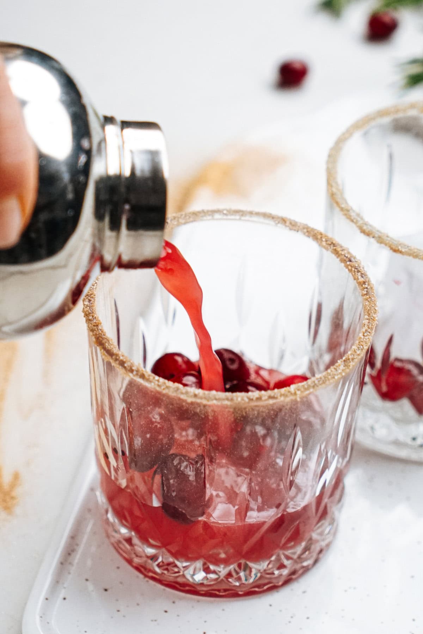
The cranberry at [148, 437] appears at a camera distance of 34.4 cm.
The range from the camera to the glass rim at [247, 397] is 32.0 cm.
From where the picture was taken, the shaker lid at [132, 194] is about 29.7 cm away.
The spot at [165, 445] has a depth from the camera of 34.2 cm.
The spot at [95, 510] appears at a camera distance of 39.6 cm.
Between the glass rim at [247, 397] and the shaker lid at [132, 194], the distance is 6.7 cm.
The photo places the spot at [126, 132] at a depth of 30.1 cm.
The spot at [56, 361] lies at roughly 45.7 cm from the camera.
